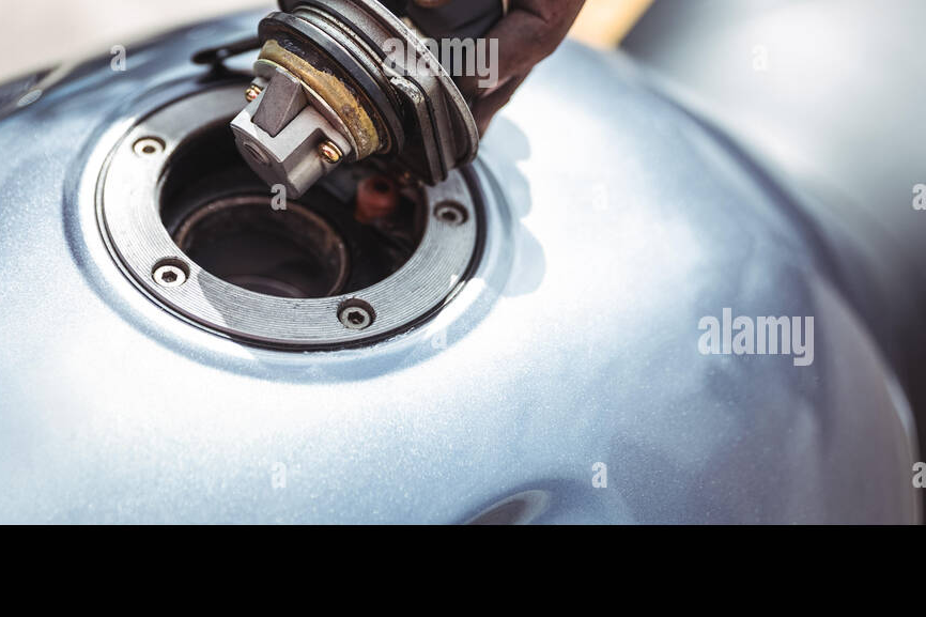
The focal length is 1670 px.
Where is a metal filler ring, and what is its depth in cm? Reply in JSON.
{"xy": [256, 307], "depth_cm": 41.7}
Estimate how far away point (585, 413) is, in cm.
42.1
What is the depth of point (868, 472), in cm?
47.7
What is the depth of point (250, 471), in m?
0.392
